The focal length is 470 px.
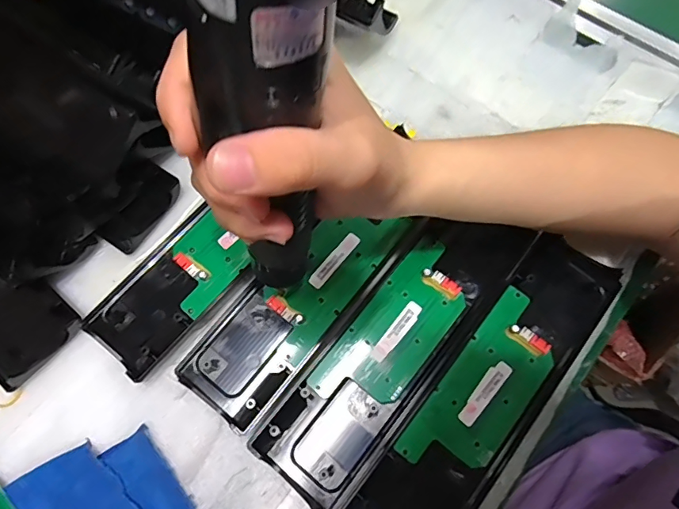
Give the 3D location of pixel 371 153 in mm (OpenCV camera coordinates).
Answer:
(12, -36, 170)

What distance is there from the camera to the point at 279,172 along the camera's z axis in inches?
5.82

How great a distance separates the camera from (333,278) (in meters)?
0.340

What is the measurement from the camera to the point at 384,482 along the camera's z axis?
0.295 meters

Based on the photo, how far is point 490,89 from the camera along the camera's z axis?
0.402 metres

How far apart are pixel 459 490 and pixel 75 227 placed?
31.7cm

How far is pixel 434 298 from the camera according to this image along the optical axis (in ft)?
1.089

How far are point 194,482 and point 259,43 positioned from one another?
0.282 meters

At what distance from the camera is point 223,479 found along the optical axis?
0.995ft

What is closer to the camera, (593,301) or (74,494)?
(74,494)

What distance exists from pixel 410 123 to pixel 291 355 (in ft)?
0.699

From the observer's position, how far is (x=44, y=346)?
324 millimetres

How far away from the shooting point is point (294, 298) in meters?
0.335

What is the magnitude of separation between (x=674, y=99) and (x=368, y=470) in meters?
0.383

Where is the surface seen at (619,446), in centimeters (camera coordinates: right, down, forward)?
(24.5, 16.9, 41.5)

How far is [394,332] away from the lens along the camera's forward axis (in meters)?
0.325

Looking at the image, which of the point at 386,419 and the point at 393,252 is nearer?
the point at 386,419

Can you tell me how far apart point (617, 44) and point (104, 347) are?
1.603ft

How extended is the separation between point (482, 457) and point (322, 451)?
0.103m

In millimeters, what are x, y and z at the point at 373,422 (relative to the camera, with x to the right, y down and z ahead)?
(23, 113, 313)

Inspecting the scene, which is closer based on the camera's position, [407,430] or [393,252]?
[407,430]
